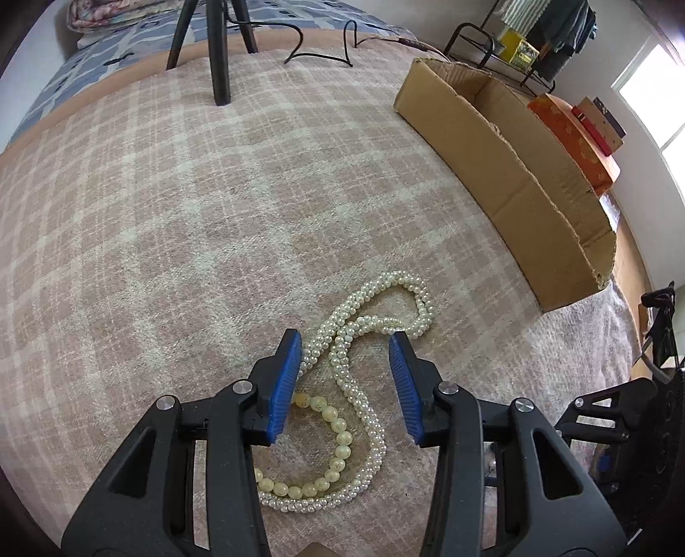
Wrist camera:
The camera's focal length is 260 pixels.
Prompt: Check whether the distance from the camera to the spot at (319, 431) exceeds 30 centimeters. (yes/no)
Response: No.

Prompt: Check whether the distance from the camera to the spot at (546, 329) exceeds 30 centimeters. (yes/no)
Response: No.

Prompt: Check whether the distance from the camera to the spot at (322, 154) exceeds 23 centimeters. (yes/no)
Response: No.

